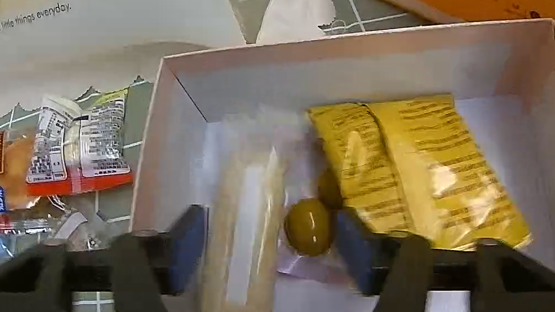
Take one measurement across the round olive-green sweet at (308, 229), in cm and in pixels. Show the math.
True span ~ 2.6 cm
Edges: (308, 198), (308, 256)
Apparent span = 256 - 198 = 58 px
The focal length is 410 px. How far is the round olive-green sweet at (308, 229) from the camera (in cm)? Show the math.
Depth = focal length * true span / apparent span = 410 * 2.6 / 58 = 18.4 cm
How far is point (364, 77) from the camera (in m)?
0.200
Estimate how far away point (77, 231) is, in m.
0.230
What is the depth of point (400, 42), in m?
0.181
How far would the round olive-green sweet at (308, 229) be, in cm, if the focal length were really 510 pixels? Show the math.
Depth = focal length * true span / apparent span = 510 * 2.6 / 58 = 22.9 cm
